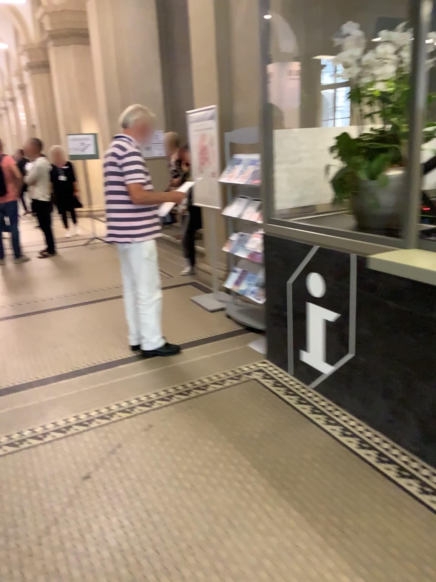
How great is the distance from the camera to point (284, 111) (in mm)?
3826

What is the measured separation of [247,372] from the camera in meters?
3.28

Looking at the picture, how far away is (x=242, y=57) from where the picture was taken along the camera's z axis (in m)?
4.43

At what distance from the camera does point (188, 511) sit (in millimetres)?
2053

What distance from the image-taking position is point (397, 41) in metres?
2.26

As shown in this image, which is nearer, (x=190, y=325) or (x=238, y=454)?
(x=238, y=454)

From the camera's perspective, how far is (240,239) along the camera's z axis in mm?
4195

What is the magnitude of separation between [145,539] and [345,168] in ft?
7.04

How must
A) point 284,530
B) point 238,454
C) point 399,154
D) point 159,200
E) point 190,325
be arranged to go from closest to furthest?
point 284,530, point 238,454, point 399,154, point 159,200, point 190,325

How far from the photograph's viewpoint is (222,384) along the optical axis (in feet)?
10.3

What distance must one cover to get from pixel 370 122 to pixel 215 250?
78.6 inches

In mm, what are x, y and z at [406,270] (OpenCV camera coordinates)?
(753, -75, 1938)

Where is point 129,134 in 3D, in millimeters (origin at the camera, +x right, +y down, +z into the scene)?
(-608, -1053, 3281)

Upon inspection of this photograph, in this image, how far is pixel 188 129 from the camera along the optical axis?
458cm

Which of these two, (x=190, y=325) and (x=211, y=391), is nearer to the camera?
(x=211, y=391)

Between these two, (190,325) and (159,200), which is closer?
(159,200)

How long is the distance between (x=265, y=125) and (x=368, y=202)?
803mm

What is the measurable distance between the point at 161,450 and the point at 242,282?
6.47 feet

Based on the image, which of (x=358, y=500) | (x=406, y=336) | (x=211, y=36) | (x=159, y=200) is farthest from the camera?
(x=211, y=36)

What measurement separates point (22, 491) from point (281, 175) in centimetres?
233

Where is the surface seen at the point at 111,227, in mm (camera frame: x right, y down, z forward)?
(-745, -428, 3340)

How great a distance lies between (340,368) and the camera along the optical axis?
2736 mm

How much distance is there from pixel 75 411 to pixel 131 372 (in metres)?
0.56
